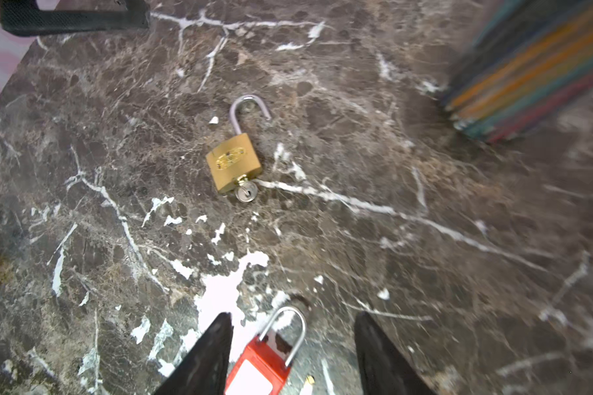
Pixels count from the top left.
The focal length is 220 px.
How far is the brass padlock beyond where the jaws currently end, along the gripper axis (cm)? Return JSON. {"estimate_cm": 14.3}
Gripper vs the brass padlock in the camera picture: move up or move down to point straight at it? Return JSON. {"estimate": "up"}
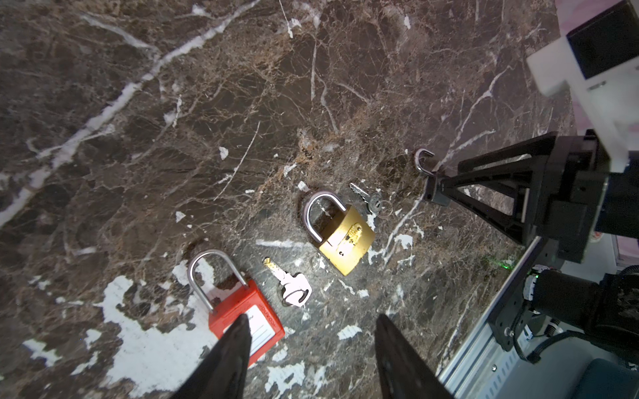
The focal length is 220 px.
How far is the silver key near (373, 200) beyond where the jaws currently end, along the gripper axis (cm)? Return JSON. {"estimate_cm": 13.9}
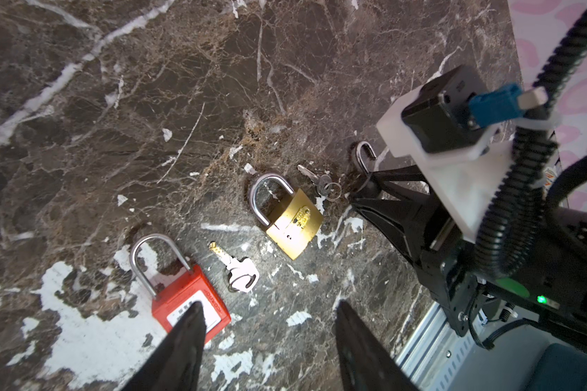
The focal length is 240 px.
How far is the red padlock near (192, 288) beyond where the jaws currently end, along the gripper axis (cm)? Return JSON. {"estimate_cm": 5.6}
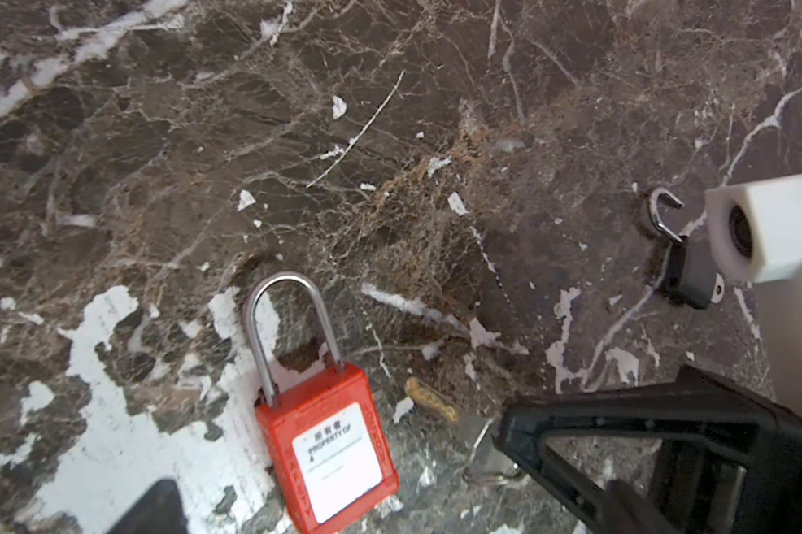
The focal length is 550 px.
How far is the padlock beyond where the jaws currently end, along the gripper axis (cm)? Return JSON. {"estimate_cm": 7.6}
